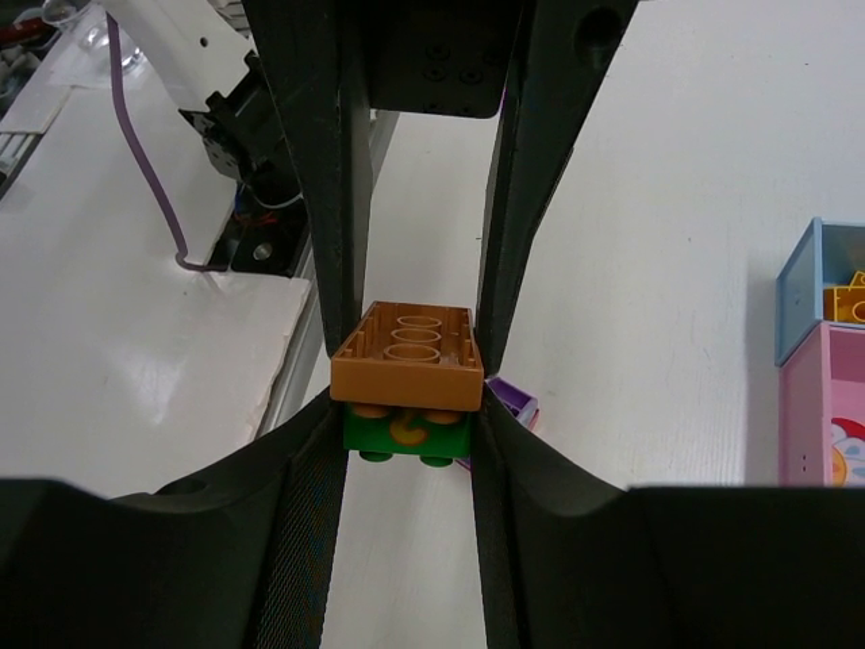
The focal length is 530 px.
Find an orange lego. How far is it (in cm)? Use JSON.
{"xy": [380, 365], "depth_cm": 11.0}
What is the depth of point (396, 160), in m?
0.55
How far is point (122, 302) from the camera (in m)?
0.55
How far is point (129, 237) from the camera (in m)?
0.60
